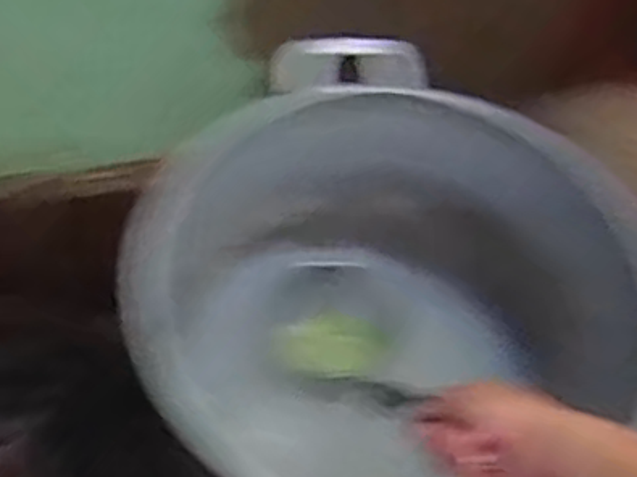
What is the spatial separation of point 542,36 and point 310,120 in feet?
1.008

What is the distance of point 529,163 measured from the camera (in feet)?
2.951

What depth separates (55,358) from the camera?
107.1 cm

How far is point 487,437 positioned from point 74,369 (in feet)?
1.986

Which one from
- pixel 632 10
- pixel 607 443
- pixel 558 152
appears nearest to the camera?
pixel 607 443

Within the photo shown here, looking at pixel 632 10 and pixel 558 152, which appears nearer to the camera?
pixel 558 152

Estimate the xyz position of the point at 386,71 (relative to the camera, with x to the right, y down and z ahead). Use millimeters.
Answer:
(65, -164, 924)

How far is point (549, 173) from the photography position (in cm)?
89.9

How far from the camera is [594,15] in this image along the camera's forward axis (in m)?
0.997

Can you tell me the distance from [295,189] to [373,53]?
0.540 feet

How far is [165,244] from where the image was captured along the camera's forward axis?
1005mm

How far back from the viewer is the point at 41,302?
1063 millimetres

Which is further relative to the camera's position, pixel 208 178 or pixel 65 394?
pixel 65 394

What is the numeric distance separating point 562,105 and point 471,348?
37.2 cm

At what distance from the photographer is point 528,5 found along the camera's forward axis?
1.009 metres

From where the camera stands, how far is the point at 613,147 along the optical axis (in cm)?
114.6

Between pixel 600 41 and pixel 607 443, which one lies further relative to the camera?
pixel 600 41

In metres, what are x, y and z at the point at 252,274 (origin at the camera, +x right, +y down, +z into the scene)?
(-0.072, 0.039, 0.983)

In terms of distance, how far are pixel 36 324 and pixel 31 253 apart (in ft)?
0.282

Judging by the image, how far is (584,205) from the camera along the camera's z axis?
0.893 metres

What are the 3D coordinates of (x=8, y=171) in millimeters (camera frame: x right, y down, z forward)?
(-340, -74, 984)

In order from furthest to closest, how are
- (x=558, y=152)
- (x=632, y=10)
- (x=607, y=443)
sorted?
(x=632, y=10), (x=558, y=152), (x=607, y=443)

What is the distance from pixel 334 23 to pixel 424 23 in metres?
0.112
